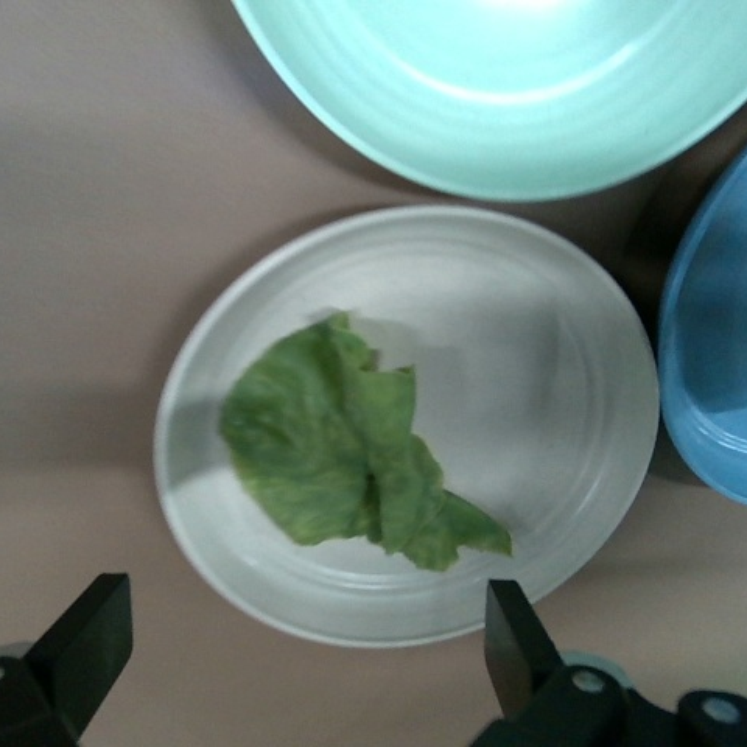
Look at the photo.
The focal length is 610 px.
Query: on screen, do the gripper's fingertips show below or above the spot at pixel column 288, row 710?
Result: In the image, the gripper's fingertips are above the spot at pixel column 288, row 710.
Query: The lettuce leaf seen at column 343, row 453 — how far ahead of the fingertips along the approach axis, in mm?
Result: Ignoring sideways offset, the lettuce leaf seen at column 343, row 453 is ahead of the fingertips along the gripper's axis by 74 mm.
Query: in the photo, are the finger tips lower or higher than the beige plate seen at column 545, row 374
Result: In the photo, the finger tips appear lower than the beige plate seen at column 545, row 374.
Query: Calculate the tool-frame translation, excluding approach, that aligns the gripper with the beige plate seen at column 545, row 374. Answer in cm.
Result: In the gripper's own frame, pointing the fingers straight at the beige plate seen at column 545, row 374 calls for a shift of 9.2 cm right and 5.7 cm up.
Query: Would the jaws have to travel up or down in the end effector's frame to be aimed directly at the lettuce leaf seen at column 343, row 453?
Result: In the tool frame, pointing straight at the lettuce leaf seen at column 343, row 453 requires the gripper to move up.
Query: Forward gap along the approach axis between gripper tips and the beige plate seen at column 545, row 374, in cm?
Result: Projected onto the approach axis, the distance from the fingertips to the beige plate seen at column 545, row 374 comes to 9.1 cm.
